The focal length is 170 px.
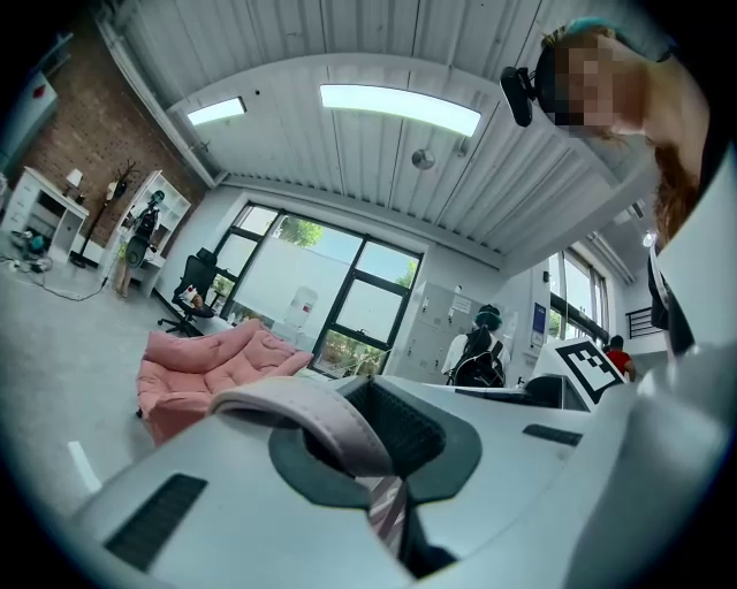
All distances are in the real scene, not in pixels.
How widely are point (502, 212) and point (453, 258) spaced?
1025 millimetres

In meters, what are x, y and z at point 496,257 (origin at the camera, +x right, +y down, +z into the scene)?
(2.167, -0.549, 2.540)

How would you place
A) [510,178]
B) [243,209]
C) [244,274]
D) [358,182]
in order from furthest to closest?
[243,209] > [244,274] > [358,182] > [510,178]

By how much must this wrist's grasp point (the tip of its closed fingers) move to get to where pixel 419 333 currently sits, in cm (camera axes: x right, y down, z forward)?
(55.0, 42.3, 172.1)

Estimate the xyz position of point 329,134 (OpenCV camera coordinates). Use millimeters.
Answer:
(-480, -1938, 1715)

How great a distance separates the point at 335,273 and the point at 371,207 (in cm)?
123.3

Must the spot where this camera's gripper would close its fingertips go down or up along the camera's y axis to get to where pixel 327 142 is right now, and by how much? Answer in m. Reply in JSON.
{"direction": "up", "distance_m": 1.977}

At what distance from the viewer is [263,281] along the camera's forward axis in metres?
2.814

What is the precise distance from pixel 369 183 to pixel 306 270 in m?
1.725

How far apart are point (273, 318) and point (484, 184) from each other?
3.534m

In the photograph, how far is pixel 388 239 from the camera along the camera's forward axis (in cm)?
294.2

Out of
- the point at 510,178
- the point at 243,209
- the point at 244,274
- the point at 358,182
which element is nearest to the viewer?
the point at 510,178

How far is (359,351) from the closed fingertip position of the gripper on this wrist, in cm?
259.6

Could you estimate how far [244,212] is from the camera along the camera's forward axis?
320.0 centimetres

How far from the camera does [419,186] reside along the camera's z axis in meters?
2.091

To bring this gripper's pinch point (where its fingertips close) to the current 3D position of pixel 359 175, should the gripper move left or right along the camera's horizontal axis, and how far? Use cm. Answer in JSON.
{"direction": "left", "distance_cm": 13.4}

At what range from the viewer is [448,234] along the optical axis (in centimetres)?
260.7

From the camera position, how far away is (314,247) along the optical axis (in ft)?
9.833

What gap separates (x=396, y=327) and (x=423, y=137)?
2479mm

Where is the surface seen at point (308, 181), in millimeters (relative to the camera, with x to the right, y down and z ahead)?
(-1055, -1894, 2670)

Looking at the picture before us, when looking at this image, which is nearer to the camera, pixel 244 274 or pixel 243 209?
pixel 244 274

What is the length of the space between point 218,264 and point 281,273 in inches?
59.65

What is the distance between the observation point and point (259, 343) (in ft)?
3.373

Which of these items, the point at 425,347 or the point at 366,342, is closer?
the point at 425,347

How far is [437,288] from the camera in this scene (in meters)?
1.971

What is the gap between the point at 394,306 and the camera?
8.898ft
